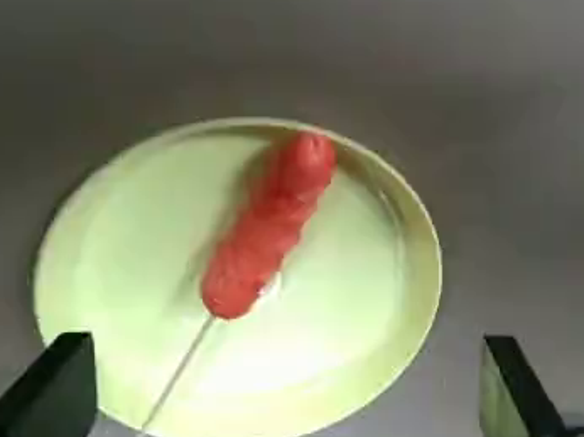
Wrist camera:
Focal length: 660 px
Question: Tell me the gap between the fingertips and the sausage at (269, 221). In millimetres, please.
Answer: 130

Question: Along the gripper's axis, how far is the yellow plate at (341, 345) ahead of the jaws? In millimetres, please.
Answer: 175

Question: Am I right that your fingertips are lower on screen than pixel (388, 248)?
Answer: yes

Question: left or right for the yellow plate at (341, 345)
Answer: right

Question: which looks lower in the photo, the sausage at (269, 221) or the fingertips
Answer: the fingertips

